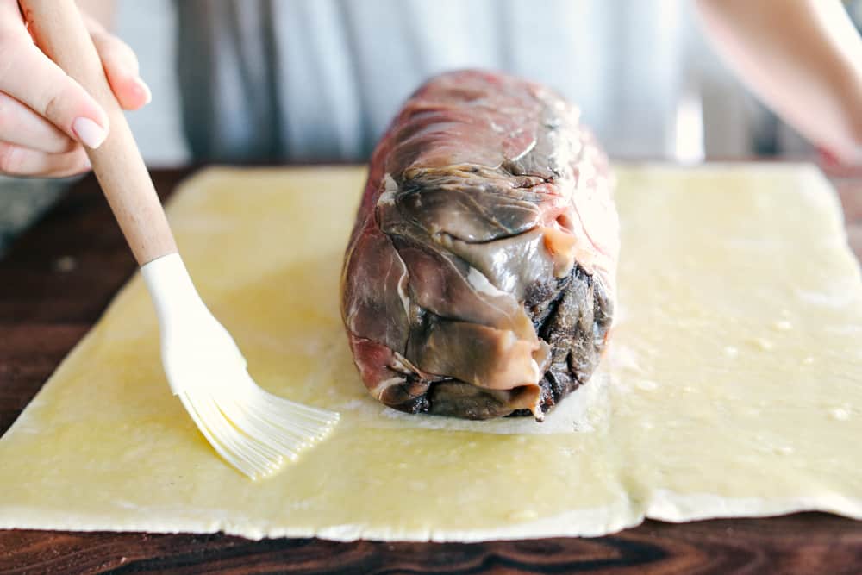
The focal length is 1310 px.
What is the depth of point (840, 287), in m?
0.540
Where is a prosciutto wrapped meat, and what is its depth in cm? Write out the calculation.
Location: (481, 252)
Edges: (460, 415), (504, 76)
Size in the image = √((504 - 460)² + (415 - 76)²) = 342 px
Physical size ≈ 12.0 cm
Depth = focal length · physical size / size in the image = 1310 · 12.0 / 342 = 46.0 cm
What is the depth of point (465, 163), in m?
0.466
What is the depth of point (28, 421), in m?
0.492
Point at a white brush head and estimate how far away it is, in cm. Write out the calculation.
Location: (225, 381)
Edges: (140, 269), (285, 462)
Size in the image = √((285 - 140)² + (462 - 269)²) = 241 px
Physical size ≈ 8.8 cm
Depth = focal length · physical size / size in the image = 1310 · 8.8 / 241 = 47.8 cm
